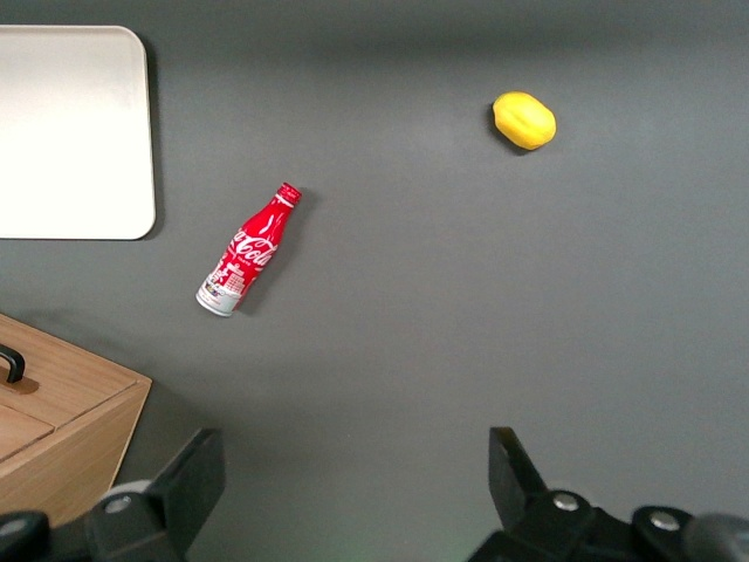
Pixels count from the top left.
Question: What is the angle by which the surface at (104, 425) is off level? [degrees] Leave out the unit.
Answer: 90

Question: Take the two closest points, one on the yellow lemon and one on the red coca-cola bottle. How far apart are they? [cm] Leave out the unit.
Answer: 25.3

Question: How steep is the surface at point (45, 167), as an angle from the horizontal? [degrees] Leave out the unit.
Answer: 0

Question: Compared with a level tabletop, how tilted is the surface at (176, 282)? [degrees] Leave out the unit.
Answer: 0

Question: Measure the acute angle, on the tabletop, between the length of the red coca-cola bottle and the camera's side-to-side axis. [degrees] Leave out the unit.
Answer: 54

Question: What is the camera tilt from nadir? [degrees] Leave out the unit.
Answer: 8

